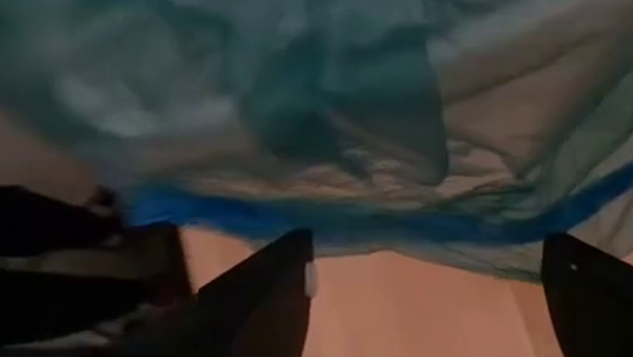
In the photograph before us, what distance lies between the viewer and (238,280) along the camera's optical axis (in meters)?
0.082

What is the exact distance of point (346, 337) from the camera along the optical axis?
15.12 inches

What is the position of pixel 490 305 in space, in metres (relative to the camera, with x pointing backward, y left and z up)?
(-0.341, -0.124, -0.091)

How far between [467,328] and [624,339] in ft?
0.971

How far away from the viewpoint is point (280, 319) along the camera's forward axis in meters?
0.084

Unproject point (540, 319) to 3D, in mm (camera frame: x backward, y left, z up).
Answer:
(-326, -155, -98)

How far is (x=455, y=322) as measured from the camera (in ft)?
1.147

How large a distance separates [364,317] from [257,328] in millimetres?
322

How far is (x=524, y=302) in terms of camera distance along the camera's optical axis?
0.332m

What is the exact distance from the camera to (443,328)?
13.87 inches

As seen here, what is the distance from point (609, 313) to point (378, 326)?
317 mm

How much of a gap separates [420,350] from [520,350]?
7.1cm

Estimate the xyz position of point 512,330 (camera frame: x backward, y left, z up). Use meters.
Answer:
(-0.331, -0.136, -0.106)

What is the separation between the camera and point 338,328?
0.389 metres

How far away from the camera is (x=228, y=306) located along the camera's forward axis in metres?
0.073

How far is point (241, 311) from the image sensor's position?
7.2 centimetres
